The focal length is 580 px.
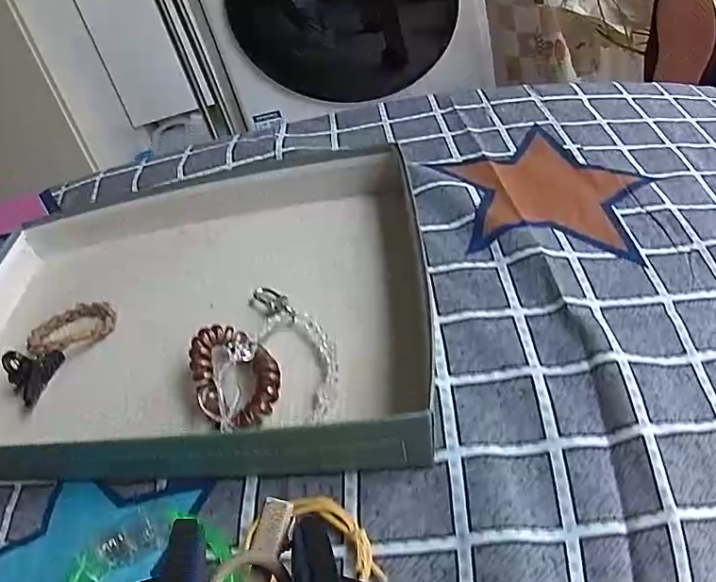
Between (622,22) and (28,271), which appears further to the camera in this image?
(622,22)

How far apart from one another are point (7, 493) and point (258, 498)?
140 mm

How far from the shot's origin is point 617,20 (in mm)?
828

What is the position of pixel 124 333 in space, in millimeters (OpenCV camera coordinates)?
(-135, 23, 317)

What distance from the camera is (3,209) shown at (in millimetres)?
509

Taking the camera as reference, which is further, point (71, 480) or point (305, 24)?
point (305, 24)

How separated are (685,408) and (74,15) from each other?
1.335 meters

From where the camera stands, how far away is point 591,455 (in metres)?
0.217

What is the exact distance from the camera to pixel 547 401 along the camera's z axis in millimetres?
240

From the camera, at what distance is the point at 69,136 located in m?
0.990

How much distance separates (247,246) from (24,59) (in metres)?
0.831

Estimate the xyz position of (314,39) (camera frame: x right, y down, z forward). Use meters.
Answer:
(-0.072, -0.558, 1.197)

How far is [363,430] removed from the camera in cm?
20.8

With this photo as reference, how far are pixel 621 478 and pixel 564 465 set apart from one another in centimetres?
2.5

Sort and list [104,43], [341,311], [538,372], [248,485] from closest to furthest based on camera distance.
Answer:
[248,485] < [538,372] < [341,311] < [104,43]

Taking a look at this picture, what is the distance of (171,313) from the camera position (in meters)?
0.323

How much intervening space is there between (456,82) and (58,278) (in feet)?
3.728

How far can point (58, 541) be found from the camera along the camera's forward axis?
219 millimetres

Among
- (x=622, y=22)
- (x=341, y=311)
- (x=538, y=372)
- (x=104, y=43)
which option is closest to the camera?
(x=538, y=372)

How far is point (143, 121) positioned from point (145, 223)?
1055 millimetres

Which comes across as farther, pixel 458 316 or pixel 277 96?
pixel 277 96

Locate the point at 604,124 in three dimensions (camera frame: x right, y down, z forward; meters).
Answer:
(0.196, -0.135, 0.416)

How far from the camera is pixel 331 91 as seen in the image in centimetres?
128.5
